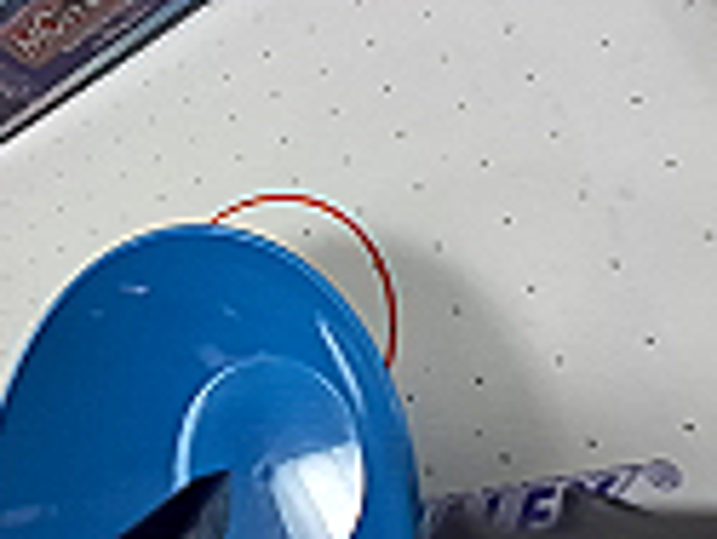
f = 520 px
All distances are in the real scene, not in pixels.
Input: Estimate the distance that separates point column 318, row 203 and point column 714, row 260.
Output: roughly 130 mm
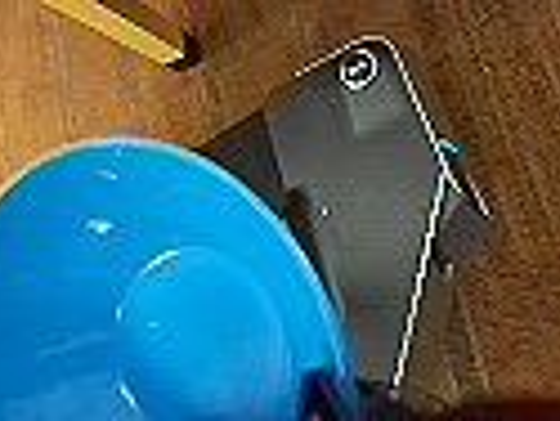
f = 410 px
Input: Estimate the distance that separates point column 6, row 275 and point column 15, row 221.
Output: roughly 26 mm
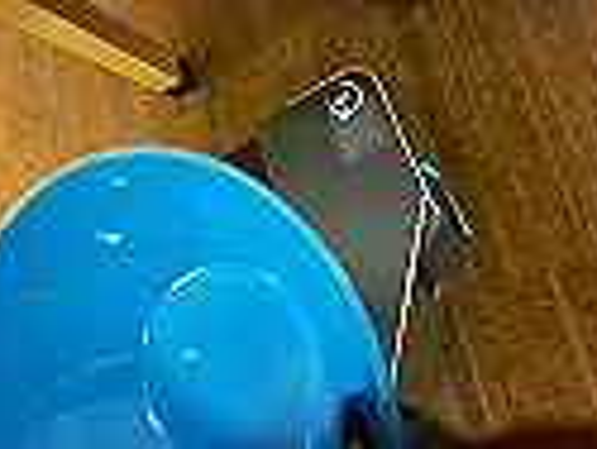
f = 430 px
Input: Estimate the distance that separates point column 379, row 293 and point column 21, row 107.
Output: roughly 1564 mm
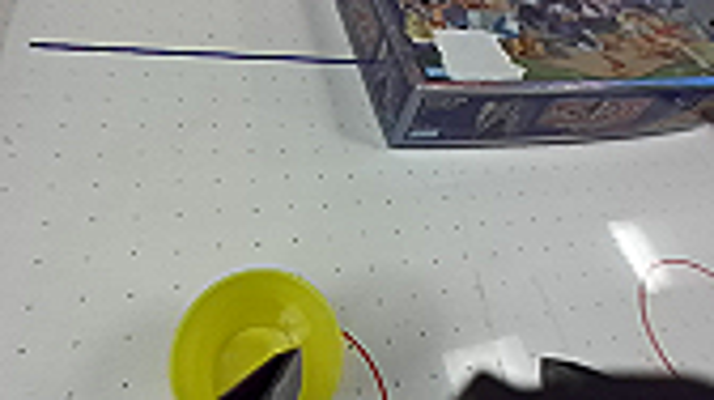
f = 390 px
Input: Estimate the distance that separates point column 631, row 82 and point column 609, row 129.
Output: roughly 57 mm
